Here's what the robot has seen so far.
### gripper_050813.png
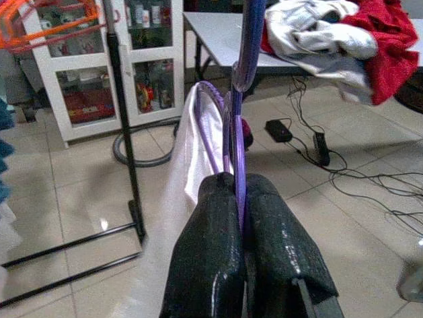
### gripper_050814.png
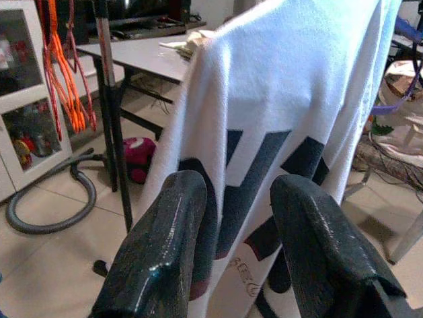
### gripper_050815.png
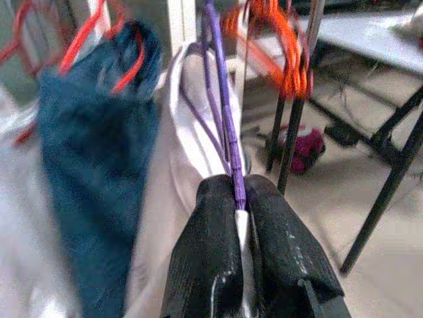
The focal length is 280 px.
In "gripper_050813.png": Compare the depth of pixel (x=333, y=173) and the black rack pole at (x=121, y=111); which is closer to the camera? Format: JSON {"result": "black rack pole at (x=121, y=111)"}
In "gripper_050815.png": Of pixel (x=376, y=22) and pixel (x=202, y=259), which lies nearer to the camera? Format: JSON {"result": "pixel (x=202, y=259)"}
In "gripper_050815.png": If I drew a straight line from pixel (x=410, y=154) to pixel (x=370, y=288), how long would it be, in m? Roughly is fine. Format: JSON {"result_m": 0.46}
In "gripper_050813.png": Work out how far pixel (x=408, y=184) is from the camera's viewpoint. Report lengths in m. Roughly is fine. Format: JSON {"result_m": 1.24}
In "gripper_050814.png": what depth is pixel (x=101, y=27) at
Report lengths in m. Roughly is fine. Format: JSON {"result_m": 0.54}
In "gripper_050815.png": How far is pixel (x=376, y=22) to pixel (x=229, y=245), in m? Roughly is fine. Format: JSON {"result_m": 1.13}
